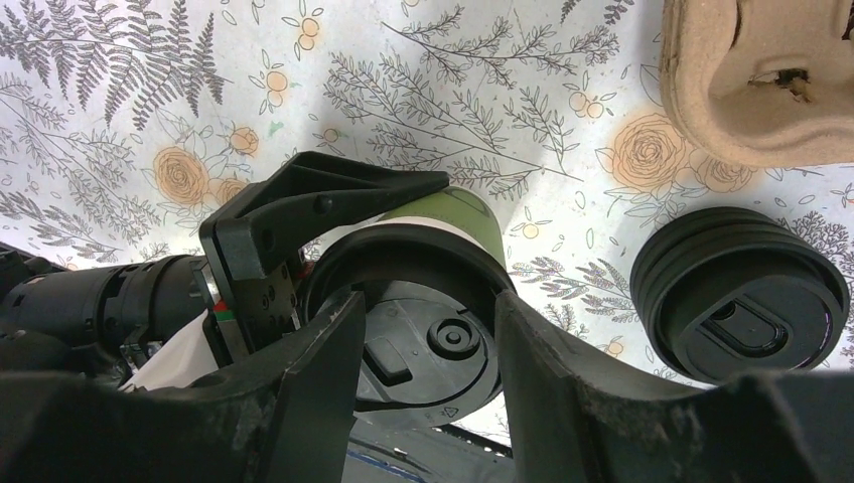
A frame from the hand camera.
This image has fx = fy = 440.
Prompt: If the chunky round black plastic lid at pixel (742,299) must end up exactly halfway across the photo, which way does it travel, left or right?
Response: Left.

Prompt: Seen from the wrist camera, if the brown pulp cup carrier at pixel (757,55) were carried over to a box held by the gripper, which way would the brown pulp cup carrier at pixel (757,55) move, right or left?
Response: Left.

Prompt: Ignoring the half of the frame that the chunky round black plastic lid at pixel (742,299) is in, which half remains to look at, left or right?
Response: Left.

